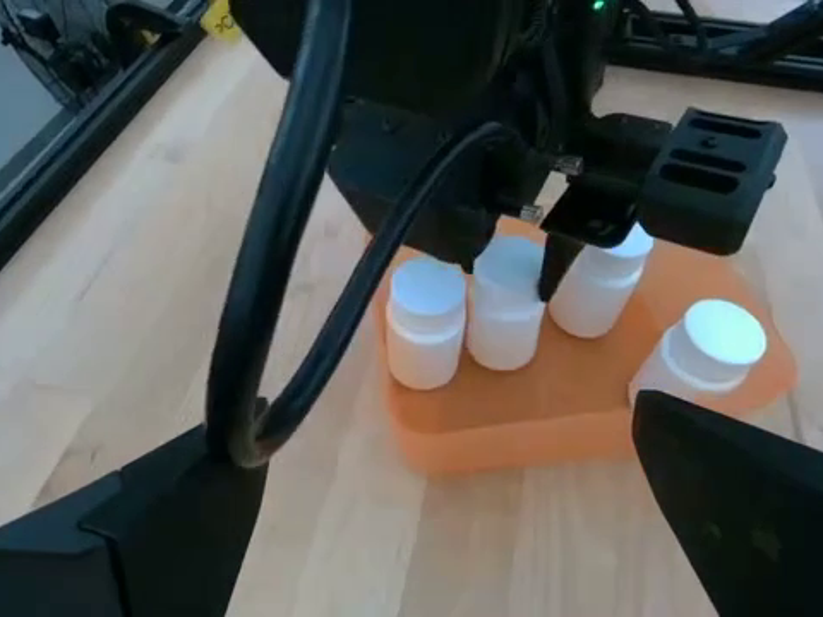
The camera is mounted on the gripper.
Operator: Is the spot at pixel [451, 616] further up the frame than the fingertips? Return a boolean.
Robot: false
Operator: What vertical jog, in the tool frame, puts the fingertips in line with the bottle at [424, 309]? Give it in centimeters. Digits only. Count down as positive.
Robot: 2.9
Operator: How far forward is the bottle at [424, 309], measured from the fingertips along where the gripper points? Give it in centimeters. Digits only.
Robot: 14.2
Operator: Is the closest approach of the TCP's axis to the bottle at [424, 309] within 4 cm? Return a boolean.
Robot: true
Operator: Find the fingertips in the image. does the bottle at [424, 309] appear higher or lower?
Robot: higher
